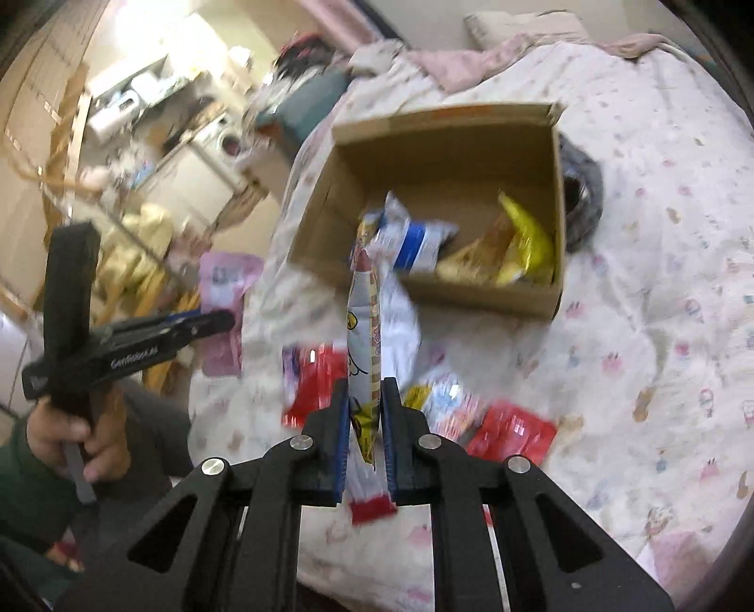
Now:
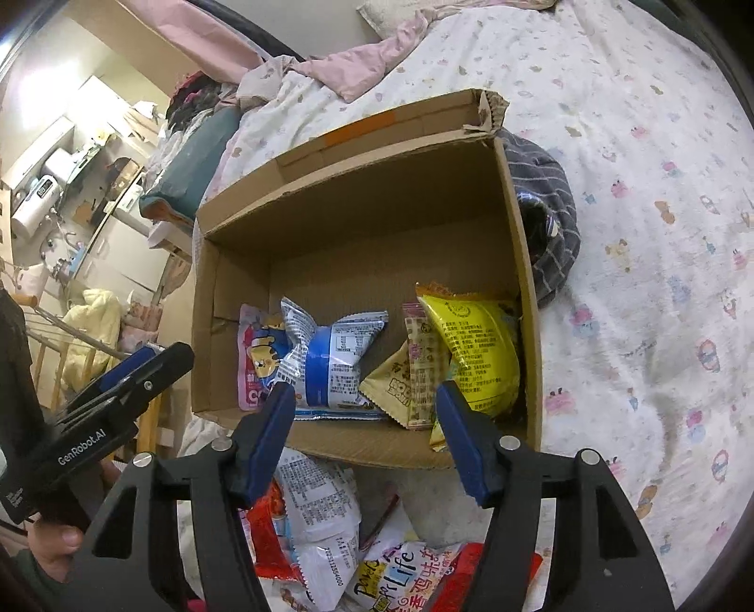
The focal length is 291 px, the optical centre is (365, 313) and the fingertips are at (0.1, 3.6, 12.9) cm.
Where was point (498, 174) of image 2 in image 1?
[551, 150]
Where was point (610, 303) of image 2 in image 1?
[619, 258]
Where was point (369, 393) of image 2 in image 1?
[442, 270]
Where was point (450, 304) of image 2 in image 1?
[515, 210]
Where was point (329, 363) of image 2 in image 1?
[422, 236]
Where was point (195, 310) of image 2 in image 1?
[314, 192]
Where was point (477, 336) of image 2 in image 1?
[532, 232]
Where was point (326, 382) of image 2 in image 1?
[417, 250]
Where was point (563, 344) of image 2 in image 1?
[582, 277]
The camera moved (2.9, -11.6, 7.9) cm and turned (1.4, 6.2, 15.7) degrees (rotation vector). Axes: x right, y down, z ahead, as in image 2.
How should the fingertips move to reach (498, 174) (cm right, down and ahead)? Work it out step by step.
Same point in image 1: (551, 150)
Lens distortion: too large to triangulate
Estimated depth ≈ 16.6 cm
Right of the camera ≈ 9.1 cm
Down from the camera ≈ -9.5 cm
Offset = (right, down, depth) - fingertips = (9.1, -9.5, 16.6) - (0.1, 3.6, 12.9) = (9.0, -13.1, 3.7) cm
Between the fingers? no
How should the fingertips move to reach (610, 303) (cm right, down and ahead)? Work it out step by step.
Same point in image 1: (619, 258)
Lens distortion: too large to triangulate
Estimated depth ≈ 17.1 cm
Right of the camera ≈ 19.7 cm
Down from the camera ≈ -0.8 cm
Offset = (right, down, depth) - fingertips = (19.7, -0.8, 17.1) - (0.1, 3.6, 12.9) = (19.6, -4.4, 4.2) cm
Between the fingers? no
